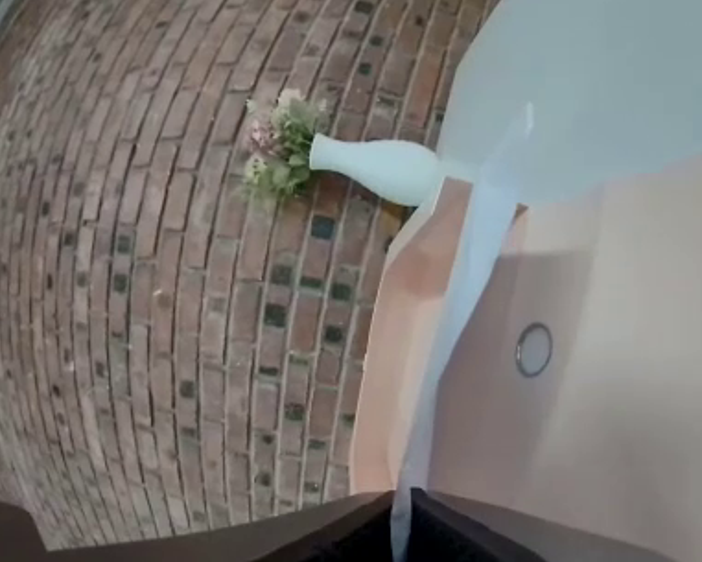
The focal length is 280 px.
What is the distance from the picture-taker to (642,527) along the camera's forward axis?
36mm

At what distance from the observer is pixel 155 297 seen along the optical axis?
0.57 metres

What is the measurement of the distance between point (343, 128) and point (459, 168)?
0.30 metres

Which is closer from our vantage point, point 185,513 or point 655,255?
point 655,255

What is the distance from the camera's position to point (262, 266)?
0.57 m

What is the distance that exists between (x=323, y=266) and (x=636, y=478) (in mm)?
552

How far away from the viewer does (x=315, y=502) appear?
0.56 metres

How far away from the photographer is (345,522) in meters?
0.07

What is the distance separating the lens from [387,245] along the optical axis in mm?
572

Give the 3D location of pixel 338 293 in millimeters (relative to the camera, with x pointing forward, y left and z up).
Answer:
(570, 26, -25)

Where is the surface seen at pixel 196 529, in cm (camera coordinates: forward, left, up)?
(55.6, 47.7, -64.5)

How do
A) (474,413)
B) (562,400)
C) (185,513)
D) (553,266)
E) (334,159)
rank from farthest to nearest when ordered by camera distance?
(185,513), (334,159), (474,413), (553,266), (562,400)

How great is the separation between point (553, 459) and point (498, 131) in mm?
318

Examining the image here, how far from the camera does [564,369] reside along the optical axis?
0.340ft

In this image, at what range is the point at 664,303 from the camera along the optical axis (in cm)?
6.4

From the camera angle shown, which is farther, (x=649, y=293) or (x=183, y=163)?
(x=183, y=163)

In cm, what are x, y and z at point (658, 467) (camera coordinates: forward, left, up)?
(4.3, -9.9, -5.4)

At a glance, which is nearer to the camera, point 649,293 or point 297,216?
point 649,293

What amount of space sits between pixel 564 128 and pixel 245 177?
0.56m

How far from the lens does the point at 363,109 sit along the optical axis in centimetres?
58.3

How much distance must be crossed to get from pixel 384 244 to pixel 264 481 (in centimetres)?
61.4

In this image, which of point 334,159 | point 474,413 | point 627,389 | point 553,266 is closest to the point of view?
point 627,389

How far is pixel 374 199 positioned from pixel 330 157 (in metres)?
0.13
